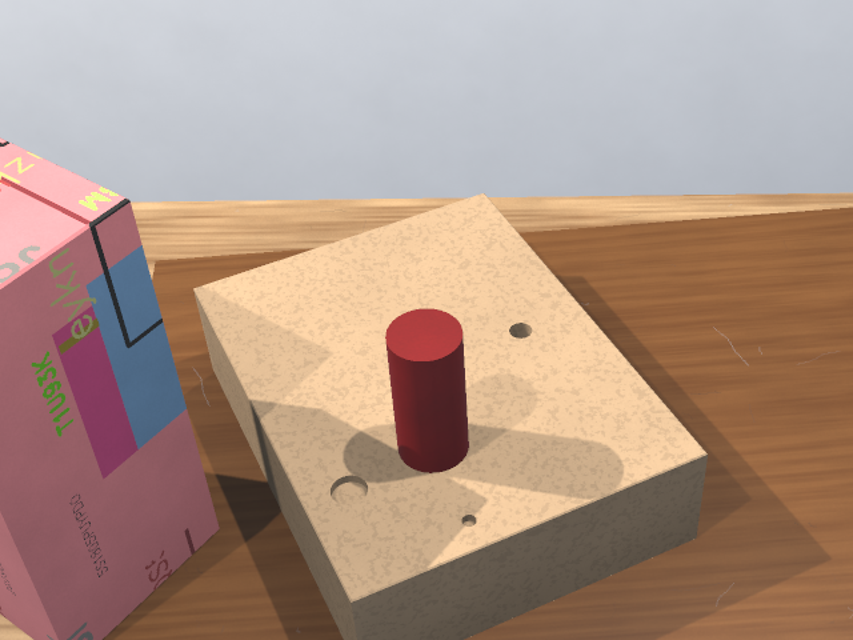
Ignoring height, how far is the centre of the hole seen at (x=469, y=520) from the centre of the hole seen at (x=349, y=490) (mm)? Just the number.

42

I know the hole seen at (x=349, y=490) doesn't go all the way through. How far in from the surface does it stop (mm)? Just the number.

3

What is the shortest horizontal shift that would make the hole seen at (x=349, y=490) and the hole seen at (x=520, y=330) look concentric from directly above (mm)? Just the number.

96

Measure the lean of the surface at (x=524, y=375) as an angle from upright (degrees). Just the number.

90

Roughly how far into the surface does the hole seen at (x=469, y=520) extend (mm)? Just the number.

3

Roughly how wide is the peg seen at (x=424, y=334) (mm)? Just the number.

24

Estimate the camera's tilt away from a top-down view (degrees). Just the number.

48

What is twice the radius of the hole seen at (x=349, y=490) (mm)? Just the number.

13

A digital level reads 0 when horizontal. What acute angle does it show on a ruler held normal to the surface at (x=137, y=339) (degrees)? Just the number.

0

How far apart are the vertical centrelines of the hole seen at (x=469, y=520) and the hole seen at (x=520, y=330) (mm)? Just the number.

91

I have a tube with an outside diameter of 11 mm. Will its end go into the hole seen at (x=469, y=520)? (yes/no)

no

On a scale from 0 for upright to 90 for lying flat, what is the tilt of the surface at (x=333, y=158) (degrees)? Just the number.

0

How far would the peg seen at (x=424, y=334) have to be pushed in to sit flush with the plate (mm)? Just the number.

52

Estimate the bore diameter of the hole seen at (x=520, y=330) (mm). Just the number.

9

